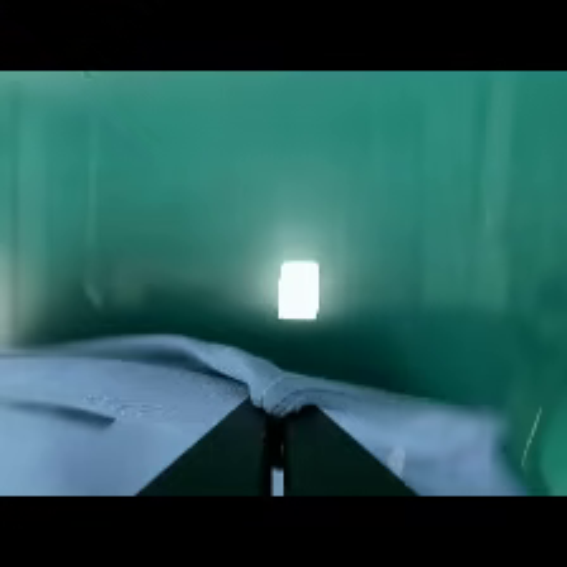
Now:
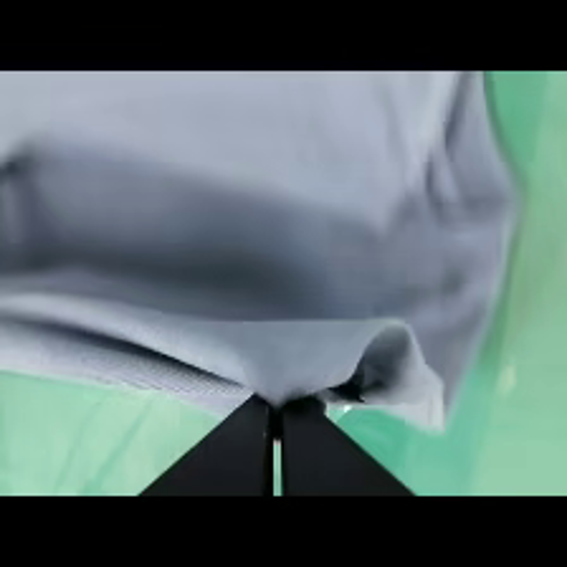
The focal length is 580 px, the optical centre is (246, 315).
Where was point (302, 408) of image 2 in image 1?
on the gripper
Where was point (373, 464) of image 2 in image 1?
on the gripper
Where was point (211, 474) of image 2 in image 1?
on the gripper
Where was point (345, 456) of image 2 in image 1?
on the gripper
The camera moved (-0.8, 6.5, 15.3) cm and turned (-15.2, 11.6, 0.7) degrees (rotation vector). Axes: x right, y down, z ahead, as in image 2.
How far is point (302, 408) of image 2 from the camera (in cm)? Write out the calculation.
Match in image 1: it moves with the camera, so can't triangulate
Depth ≈ 14.7 cm
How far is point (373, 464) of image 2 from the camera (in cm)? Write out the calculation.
Match in image 1: it moves with the camera, so can't triangulate
Depth ≈ 11.8 cm
